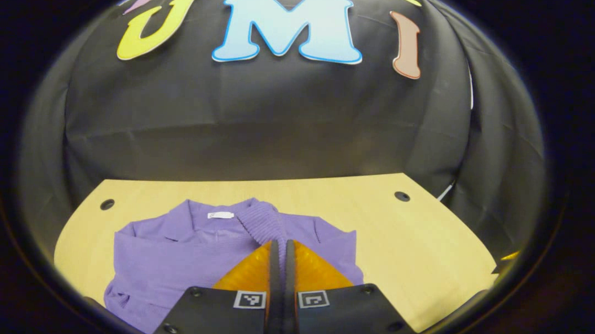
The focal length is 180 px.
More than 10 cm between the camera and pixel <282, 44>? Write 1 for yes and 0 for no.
1
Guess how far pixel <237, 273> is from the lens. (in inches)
~3.4 in
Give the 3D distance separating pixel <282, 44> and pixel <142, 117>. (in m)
~0.472 m
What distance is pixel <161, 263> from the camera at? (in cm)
~19.9 cm
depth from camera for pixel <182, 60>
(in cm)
~32.4 cm
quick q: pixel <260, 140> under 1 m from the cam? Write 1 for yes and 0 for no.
1
